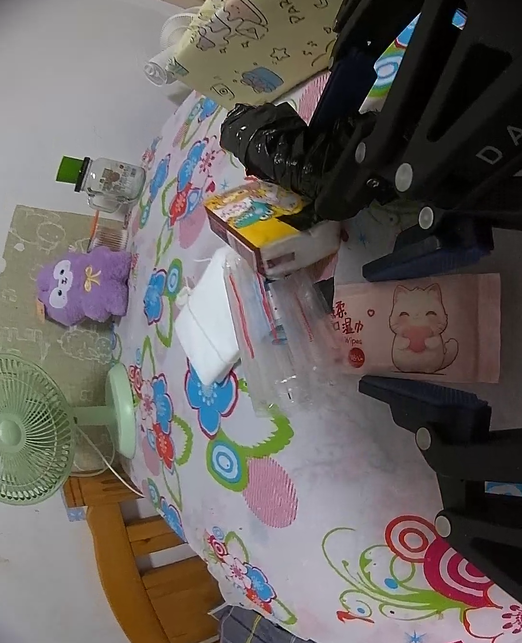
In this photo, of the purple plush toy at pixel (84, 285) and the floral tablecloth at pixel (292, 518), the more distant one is the purple plush toy.
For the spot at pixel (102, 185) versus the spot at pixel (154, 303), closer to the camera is the spot at pixel (154, 303).
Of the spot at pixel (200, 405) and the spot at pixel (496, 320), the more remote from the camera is the spot at pixel (200, 405).
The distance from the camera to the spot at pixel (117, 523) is 49 cm.
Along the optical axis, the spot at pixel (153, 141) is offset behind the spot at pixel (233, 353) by 34 cm.
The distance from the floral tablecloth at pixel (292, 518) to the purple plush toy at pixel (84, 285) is 49 cm.
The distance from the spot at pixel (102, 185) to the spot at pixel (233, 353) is 49 cm.
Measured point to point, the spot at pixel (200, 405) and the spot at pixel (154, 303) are 17 cm apart.
